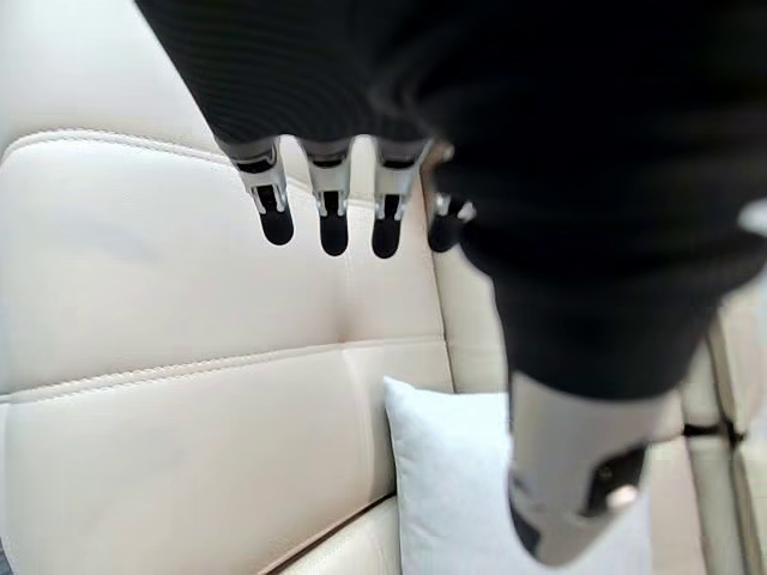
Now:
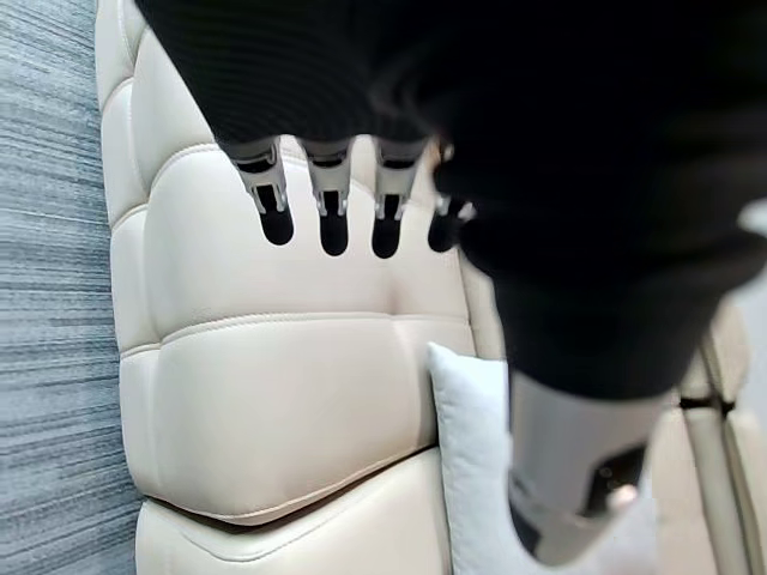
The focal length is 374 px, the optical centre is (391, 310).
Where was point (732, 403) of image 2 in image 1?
[744, 434]
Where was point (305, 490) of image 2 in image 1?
out of view
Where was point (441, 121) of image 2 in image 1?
on the gripper
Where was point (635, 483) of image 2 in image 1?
on the gripper
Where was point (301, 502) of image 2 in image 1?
out of view
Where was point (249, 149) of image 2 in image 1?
on the gripper
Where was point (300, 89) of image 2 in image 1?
on the gripper
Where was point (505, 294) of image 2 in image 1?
on the gripper
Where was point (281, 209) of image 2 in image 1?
on the gripper
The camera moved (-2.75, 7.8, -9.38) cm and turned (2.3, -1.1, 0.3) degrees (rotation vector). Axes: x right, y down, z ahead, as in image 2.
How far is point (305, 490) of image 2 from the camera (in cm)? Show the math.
In image 1: out of view, so can't triangulate
Depth by eye ≈ 39.2 cm
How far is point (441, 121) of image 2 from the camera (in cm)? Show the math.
In image 1: it moves with the camera, so can't triangulate
Depth by eye ≈ 6.1 cm
